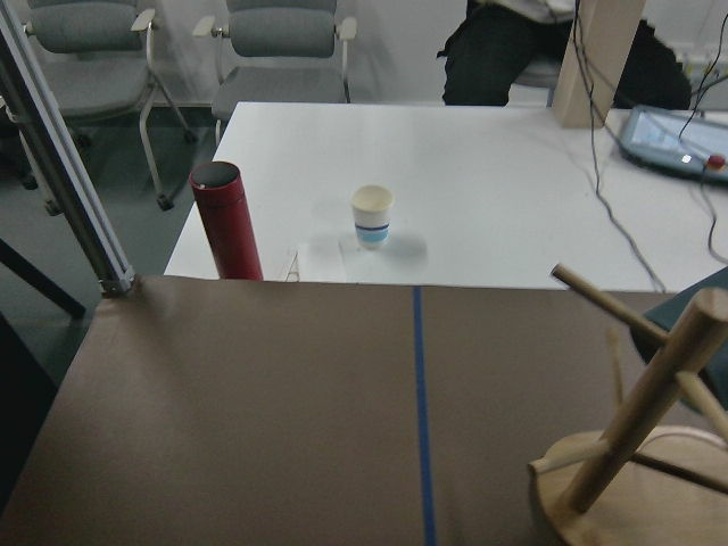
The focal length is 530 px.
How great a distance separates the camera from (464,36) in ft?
4.508

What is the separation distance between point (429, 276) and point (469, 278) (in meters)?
0.063

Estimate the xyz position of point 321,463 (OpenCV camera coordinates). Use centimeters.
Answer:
(-4.2, 18.2, 51.5)

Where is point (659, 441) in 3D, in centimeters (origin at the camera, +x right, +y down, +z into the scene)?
(29.1, 16.4, 52.1)

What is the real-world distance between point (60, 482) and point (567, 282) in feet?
1.601

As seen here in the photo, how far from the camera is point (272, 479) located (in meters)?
0.504

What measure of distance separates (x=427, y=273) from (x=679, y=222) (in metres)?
0.479

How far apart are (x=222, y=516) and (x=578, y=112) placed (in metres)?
1.062

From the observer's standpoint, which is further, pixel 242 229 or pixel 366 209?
pixel 366 209

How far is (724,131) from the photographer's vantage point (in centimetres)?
110.7

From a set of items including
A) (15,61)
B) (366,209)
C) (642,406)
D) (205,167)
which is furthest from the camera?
(366,209)

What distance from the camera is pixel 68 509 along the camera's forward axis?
1.585 feet

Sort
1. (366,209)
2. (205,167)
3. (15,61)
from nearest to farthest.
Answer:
1. (15,61)
2. (205,167)
3. (366,209)

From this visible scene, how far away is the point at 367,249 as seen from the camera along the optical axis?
0.881m

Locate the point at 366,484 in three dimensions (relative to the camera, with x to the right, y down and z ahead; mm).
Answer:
(2, 196, 500)

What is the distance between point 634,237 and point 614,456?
2.035 feet

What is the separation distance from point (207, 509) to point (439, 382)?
264 mm

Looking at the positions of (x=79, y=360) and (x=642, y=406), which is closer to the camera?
(x=642, y=406)

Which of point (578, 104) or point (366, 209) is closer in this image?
point (366, 209)

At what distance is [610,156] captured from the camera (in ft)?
3.575

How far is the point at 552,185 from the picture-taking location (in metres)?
1.016

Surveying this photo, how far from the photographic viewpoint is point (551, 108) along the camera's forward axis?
1229 millimetres

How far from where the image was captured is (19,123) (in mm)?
513
